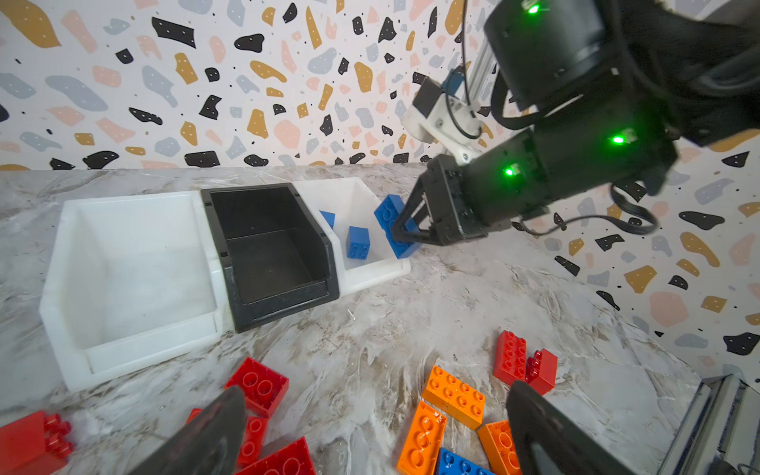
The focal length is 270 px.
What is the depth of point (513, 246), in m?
0.59
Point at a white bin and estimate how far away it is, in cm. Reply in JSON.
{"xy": [133, 305], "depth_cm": 29.5}
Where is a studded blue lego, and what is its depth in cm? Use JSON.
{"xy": [357, 241], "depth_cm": 41.9}
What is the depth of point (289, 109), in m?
0.56
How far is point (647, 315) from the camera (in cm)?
53.8
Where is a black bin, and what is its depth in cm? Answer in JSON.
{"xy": [270, 240], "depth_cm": 41.7}
